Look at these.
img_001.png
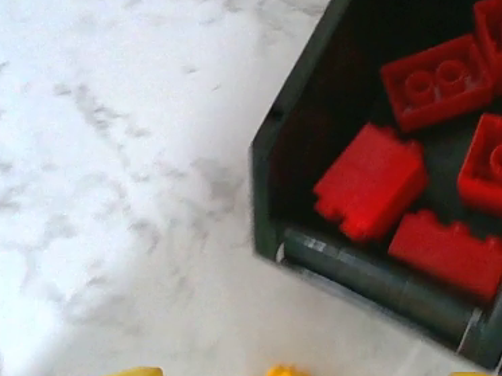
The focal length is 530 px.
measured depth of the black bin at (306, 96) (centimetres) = 22.5
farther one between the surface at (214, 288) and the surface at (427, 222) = surface at (214, 288)
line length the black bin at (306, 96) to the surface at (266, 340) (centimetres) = 13.0
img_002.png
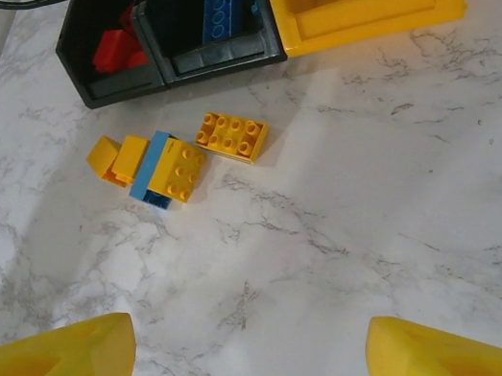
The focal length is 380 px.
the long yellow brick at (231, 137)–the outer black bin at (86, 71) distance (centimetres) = 20.5
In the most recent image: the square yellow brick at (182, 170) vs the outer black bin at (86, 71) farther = outer black bin
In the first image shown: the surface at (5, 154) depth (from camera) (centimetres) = 40.1
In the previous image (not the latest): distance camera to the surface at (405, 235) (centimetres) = 23.0
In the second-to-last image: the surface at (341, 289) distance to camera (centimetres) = 23.8
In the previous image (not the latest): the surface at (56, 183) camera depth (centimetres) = 37.1
